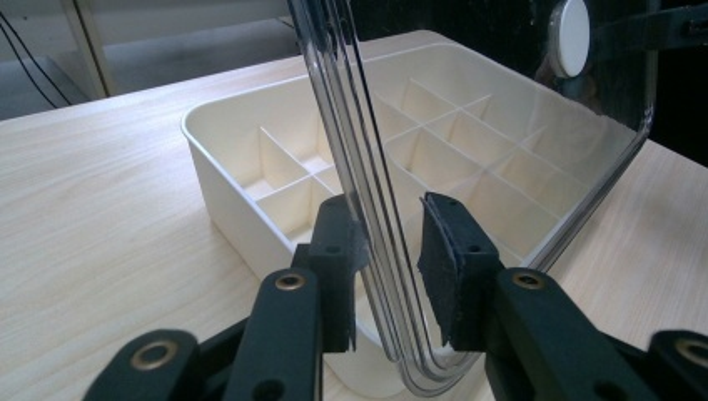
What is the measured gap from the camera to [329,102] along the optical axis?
7.5 centimetres

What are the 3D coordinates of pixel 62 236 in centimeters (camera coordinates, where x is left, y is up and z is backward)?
(18.9, -2.3, -23.3)

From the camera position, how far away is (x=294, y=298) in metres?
0.064

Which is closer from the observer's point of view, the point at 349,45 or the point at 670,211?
the point at 349,45

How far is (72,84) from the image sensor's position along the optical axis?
4.409 feet

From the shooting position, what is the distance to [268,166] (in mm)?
276

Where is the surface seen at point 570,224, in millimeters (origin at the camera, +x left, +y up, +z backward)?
(-125, -14, -208)

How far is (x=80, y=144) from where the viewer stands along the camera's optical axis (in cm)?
29.2

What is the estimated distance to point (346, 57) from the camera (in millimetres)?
72

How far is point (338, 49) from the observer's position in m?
0.071

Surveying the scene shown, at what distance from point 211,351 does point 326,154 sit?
26.2cm

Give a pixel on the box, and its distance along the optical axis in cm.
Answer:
(232,157), 26.2 cm

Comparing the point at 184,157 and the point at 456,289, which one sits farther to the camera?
the point at 184,157

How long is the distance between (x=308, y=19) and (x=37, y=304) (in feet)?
0.768

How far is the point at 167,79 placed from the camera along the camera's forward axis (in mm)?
1548

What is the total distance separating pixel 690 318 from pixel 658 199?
0.151m

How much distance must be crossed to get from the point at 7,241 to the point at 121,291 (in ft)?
0.272

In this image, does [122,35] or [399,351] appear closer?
[399,351]
